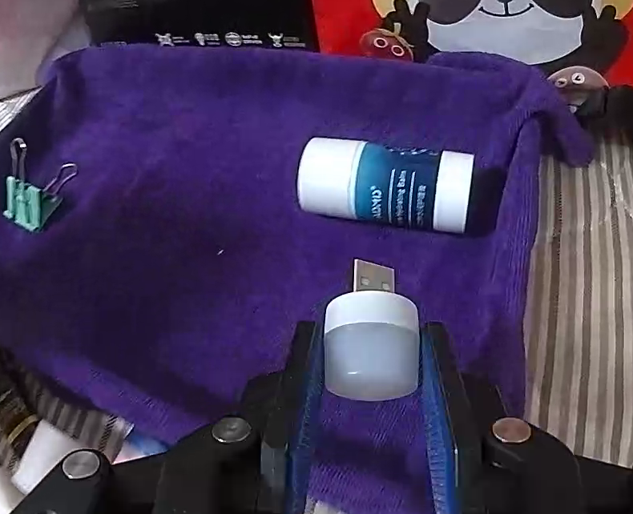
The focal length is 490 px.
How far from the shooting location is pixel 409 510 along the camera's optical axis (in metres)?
0.128

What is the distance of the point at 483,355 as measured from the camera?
0.161 metres

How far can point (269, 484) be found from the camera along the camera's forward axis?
0.247 ft

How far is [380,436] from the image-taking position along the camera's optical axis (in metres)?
0.174

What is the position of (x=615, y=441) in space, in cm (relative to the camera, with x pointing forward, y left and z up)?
(15.7, -11.3, -7.5)

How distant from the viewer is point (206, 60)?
0.286 m

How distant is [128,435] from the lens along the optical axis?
176 mm

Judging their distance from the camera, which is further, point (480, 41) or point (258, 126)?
point (258, 126)

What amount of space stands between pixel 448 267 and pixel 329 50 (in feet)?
0.539

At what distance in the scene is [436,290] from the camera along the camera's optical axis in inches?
8.04

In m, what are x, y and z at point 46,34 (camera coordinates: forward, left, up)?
(0.346, 0.239, 0.182)

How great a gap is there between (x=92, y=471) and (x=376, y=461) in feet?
0.398

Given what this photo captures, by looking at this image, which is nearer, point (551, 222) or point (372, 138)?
point (551, 222)

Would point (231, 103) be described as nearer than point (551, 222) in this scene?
No

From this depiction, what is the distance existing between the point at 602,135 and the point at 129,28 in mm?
349

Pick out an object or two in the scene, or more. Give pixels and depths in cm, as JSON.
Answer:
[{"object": "small white USB lamp", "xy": [368, 336], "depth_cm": 11.3}, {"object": "bottle", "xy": [386, 188], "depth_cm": 20.2}]

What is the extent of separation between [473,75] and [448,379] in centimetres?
18.7

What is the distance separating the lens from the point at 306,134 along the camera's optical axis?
0.879 feet
